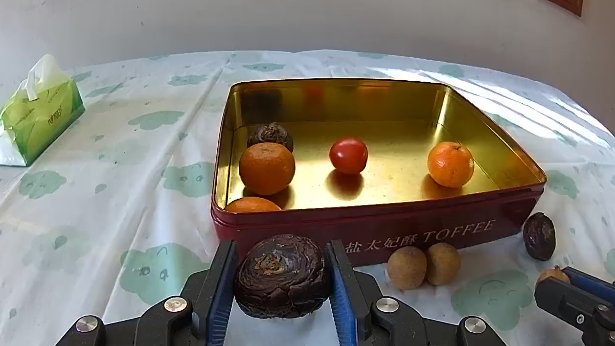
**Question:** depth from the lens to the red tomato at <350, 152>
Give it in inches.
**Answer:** Its depth is about 9.1 in.

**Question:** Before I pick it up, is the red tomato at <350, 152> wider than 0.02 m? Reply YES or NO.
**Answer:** YES.

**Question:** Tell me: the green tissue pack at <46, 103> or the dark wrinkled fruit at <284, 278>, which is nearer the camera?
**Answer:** The closer one is the dark wrinkled fruit.

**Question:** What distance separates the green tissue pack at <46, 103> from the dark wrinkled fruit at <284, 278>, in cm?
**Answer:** 36.7 cm

